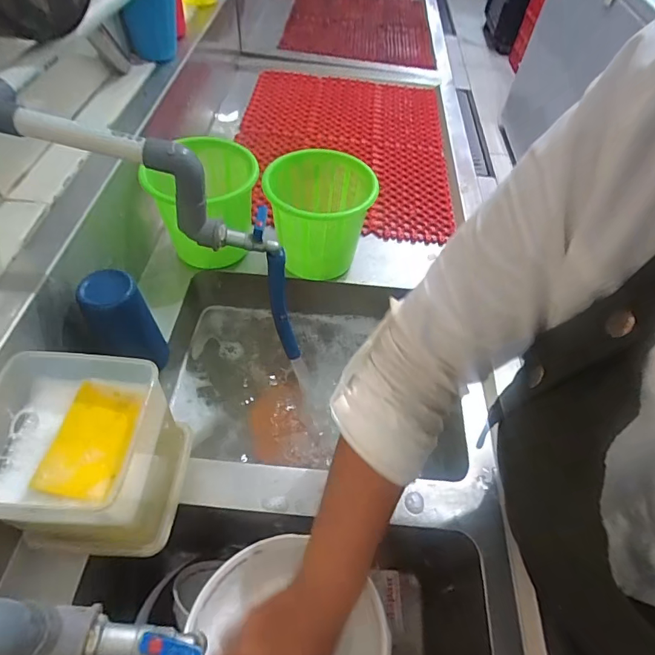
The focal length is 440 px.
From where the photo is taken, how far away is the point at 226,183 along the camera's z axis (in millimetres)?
788

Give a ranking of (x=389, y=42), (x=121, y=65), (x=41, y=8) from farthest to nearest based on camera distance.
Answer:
(x=389, y=42)
(x=121, y=65)
(x=41, y=8)

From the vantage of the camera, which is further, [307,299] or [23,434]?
[307,299]

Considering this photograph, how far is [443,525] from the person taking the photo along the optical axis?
0.486m

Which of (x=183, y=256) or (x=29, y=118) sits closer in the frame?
(x=29, y=118)

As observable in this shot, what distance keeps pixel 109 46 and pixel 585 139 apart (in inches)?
30.57

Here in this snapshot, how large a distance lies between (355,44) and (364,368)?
1.280 metres

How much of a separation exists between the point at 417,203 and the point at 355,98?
43.7 cm

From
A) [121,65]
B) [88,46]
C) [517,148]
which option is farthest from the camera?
[517,148]

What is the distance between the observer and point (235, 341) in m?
0.747

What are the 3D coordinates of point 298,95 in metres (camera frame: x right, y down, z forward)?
(-0.075, -0.594, 1.116)

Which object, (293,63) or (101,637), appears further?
(293,63)

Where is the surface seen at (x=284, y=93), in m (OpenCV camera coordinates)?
(-0.111, -0.597, 1.113)

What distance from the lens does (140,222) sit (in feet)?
2.144

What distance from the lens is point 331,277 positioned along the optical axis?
27.58 inches

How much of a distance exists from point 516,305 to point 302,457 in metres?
0.431

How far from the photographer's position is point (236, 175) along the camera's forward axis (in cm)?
77.6

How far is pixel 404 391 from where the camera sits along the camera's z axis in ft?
1.129

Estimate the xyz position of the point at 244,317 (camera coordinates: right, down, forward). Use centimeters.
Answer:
(-14.9, -1.8, 78.1)

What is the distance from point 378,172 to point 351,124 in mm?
207

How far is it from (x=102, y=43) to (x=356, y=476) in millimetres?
743

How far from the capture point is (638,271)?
0.668 ft

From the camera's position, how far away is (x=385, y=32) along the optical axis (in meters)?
1.375
